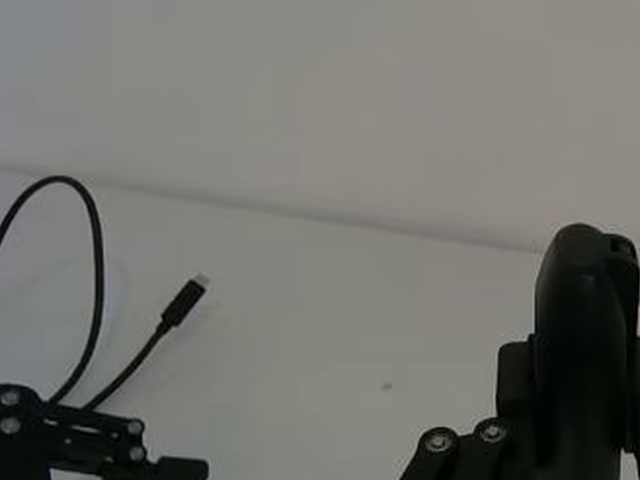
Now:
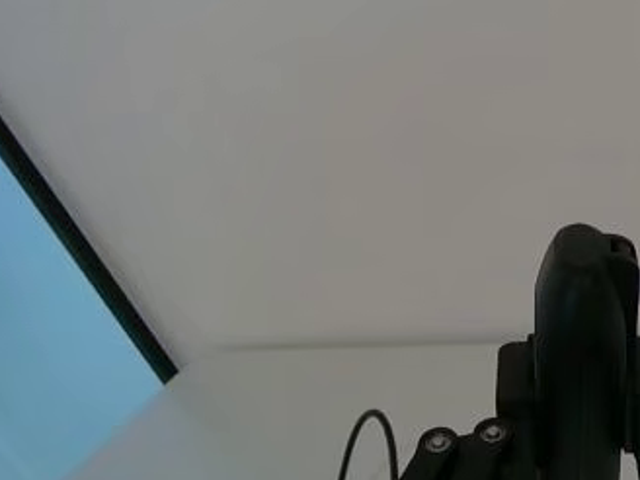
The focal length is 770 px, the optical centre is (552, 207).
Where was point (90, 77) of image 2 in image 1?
out of view
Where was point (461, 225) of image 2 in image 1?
[256, 66]
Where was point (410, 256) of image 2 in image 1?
[190, 87]
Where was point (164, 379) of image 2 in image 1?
out of view
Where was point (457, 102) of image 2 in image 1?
out of view
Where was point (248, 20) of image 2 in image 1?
out of view
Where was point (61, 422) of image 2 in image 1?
out of view
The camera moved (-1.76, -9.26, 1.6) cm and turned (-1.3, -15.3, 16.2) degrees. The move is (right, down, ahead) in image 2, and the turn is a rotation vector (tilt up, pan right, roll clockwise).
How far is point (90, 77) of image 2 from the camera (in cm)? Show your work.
Same point in image 1: out of view, so can't triangulate
Depth ≈ 65.6 cm
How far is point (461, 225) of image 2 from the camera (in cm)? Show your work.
Same point in image 1: (256, 66)
Lens distortion: small
With the camera's turn undone = (256, 66) rotated by (1.3, 15.3, -16.2) degrees = (444, 113)
Parallax in y = 113 - 225 = -112 px
Pixels from centre = 113 - 207 = -94 px
Depth = (focal length * move down - pixels from centre * move ahead) / parallax = (770 * (-9.26) - (-94) * 1.6) / (-112) = (-7130.2 - (-150.4)) / (-112) = -6979.8 / (-112) = 62.3 cm
